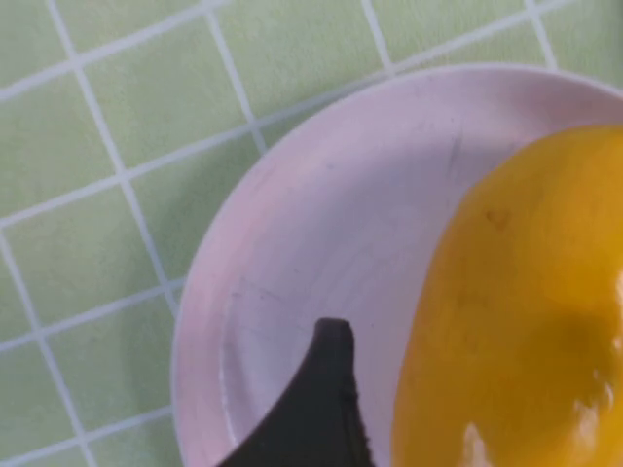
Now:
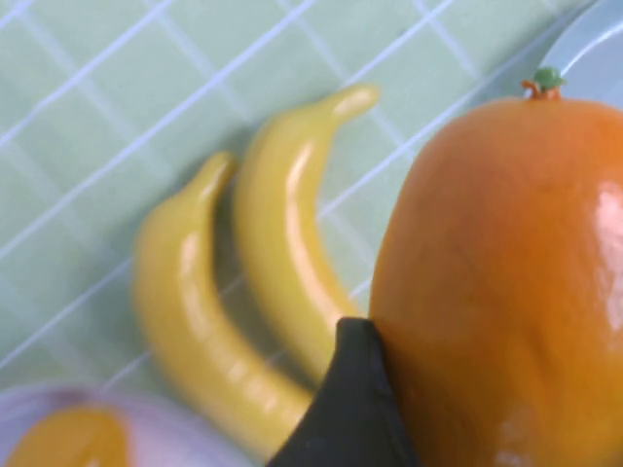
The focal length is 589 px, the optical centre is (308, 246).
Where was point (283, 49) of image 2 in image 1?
out of view
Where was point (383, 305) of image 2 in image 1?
moved
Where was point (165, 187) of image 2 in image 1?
out of view
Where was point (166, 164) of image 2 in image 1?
out of view
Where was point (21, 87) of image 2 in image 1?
out of view
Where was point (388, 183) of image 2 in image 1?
out of view
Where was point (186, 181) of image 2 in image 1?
out of view
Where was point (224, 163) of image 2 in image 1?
out of view
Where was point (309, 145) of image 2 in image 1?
out of view
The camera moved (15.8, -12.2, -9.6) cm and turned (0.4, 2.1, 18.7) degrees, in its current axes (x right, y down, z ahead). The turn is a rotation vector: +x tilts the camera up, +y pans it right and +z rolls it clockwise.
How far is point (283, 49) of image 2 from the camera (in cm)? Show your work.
Match in image 1: out of view, so can't triangulate
Depth by eye: about 31.3 cm
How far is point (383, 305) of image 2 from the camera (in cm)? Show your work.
Match in image 1: it moved, so can't triangulate
Depth by eye: about 10.3 cm
